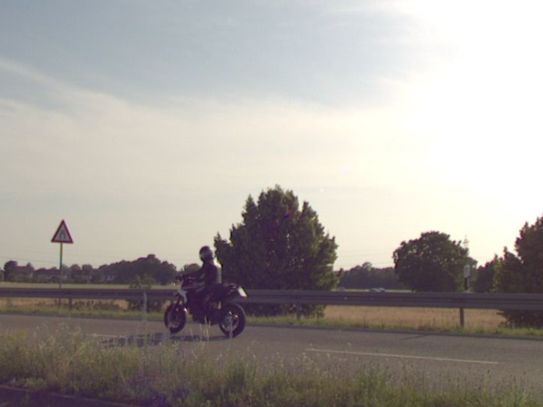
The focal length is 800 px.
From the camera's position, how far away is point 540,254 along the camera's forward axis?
107 ft

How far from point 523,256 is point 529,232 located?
44.9 inches

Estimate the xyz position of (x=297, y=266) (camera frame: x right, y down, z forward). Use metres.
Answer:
(0.96, 2.34, 30.44)

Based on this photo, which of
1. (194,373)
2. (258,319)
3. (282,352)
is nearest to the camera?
(194,373)

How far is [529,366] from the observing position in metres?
11.1

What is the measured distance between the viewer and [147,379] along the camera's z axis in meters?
7.89

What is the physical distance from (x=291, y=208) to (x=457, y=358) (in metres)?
19.7

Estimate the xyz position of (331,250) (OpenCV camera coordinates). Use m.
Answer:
(2.30, 1.81, 31.02)

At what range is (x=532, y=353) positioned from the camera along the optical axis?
12506 millimetres

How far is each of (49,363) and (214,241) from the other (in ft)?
73.4

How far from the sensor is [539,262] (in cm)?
3262

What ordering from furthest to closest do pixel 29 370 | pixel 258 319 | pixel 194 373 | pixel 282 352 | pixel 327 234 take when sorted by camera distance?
pixel 327 234, pixel 258 319, pixel 282 352, pixel 29 370, pixel 194 373

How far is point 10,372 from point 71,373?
0.97 meters

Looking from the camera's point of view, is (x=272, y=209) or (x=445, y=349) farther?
(x=272, y=209)

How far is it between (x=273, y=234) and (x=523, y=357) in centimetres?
1978

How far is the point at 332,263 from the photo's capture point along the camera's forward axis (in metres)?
31.5

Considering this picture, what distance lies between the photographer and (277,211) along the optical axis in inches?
1226

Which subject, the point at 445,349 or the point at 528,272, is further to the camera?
the point at 528,272

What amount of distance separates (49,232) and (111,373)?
17.0 meters

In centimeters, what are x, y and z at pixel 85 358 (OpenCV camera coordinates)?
(-202, 163, 842)

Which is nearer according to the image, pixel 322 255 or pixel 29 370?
pixel 29 370

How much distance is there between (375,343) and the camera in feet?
46.8

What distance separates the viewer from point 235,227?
32.9 metres
